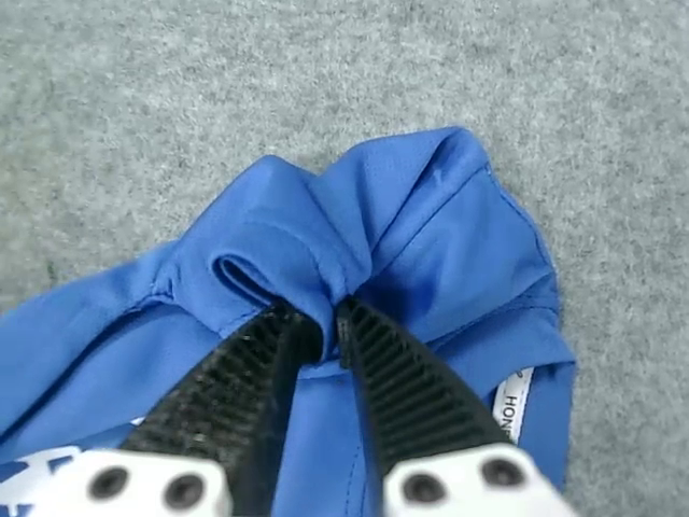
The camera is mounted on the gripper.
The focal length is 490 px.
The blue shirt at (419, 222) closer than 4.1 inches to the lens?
Nope.
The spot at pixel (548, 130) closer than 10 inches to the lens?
Yep.
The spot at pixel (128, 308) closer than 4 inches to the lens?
Nope.
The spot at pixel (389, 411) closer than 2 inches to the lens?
Nope.
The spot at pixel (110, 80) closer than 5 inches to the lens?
Nope.
